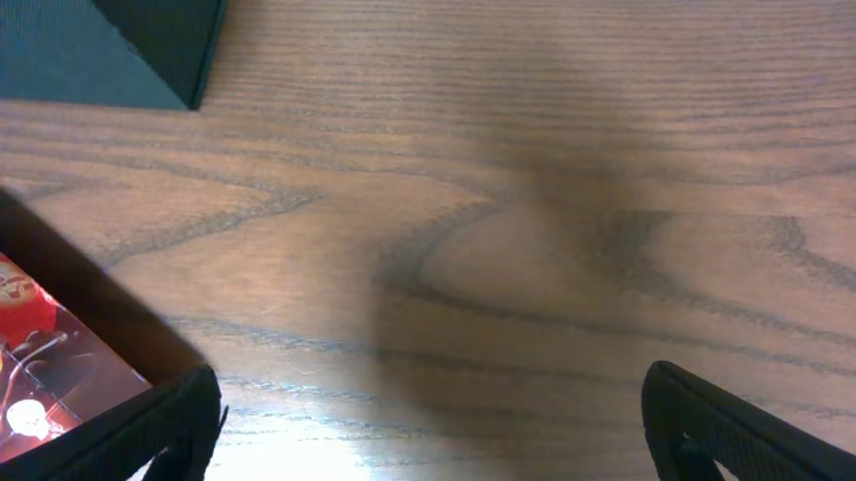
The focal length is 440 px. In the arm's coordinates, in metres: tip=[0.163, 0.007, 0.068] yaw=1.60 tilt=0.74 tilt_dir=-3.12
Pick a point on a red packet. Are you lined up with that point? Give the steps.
Red packet: at (55, 361)
Where the gripper would land if lowered vertically: (423, 390)
Gap right in the picture ≈ -0.121 m
Gap up in the picture ≈ 0.009 m
Picture right, in the arm's axes = (cos(yaw), sin(yaw)) = (cos(1.60), sin(1.60)) = (-0.029, 1.000)
Picture up, in the arm's axes = (-sin(yaw), cos(yaw)) = (-1.000, -0.029)
Move = gap right × picture right + gap up × picture up = -0.121 × (-0.029, 1.000) + 0.009 × (-1.000, -0.029) = (-0.005, -0.121) m
New position = tip + move = (0.163, 0.007) + (-0.005, -0.121) = (0.158, -0.114) m
Length of the move = √((-0.005)² + (-0.121)²) = 0.121 m
Lined up (within 0.02 m)? 0.121 ≥ 0.02, so no
